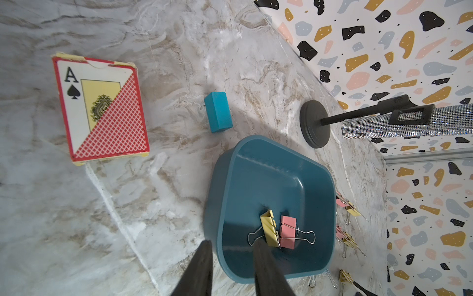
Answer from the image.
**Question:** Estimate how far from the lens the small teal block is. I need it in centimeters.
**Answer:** approx. 23.6 cm

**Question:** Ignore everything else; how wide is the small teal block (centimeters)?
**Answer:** approx. 3.4 cm

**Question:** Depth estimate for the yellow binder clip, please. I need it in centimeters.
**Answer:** approx. 27.3 cm

